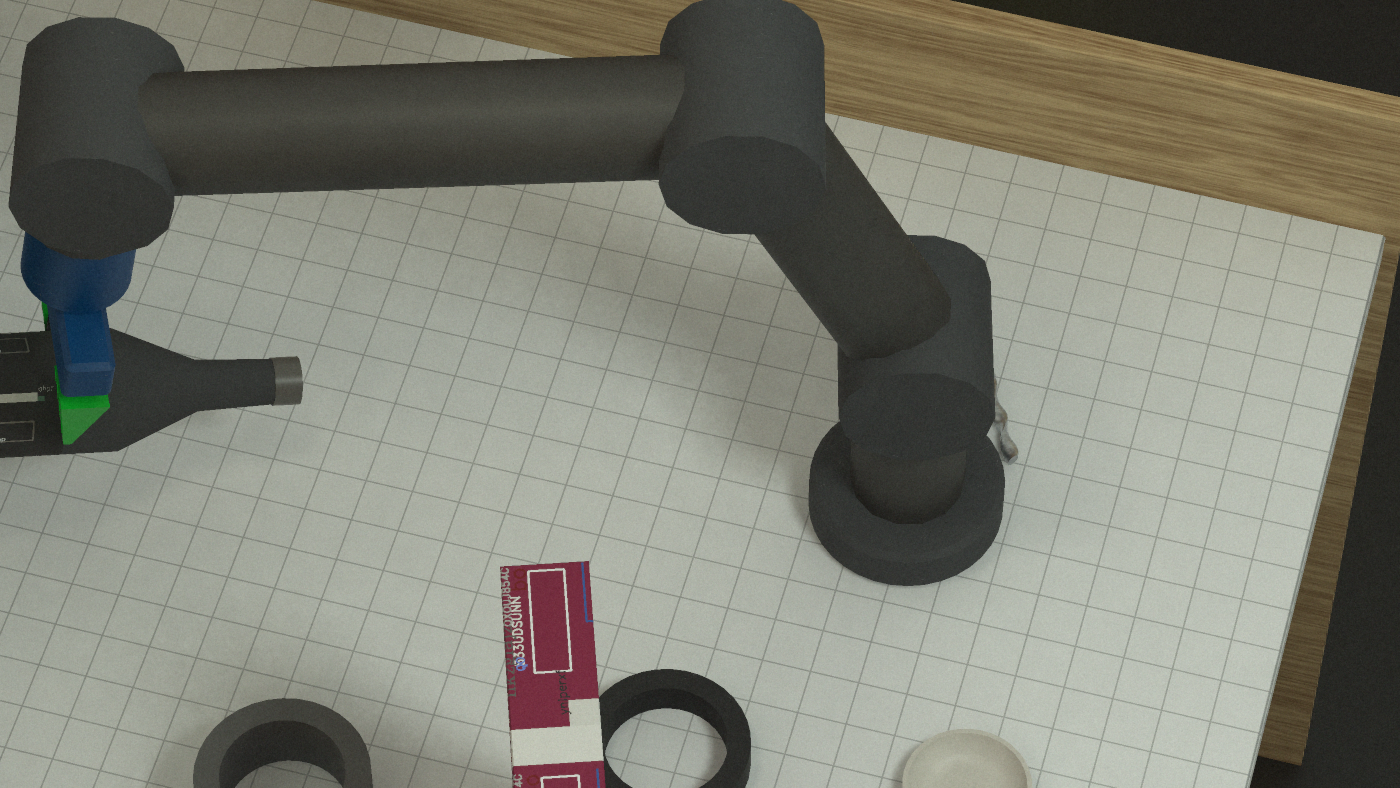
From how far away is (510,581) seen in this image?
2892 millimetres

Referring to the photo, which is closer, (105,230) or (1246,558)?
(105,230)

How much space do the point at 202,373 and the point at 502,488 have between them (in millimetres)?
219

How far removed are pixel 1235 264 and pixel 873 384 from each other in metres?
0.404

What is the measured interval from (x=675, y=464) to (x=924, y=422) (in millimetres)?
242

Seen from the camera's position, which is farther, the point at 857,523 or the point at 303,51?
the point at 303,51

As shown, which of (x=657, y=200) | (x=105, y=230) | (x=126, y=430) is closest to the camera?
(x=105, y=230)

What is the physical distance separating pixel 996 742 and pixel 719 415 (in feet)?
0.996

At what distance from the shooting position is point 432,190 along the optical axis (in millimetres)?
3417

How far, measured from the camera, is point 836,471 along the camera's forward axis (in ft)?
10.658

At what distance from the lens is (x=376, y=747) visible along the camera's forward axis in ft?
10.418

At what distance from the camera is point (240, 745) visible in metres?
3.132

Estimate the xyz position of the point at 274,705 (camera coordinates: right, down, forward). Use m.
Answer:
(-0.258, 0.189, 3.136)

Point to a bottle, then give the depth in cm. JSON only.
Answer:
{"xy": [134, 395], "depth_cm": 315.1}

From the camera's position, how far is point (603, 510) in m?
3.274

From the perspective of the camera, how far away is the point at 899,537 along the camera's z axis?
3221 millimetres

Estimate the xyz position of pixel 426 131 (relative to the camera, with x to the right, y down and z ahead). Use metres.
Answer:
(-0.154, -0.148, 2.922)

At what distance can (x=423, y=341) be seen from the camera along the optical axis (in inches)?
131.80
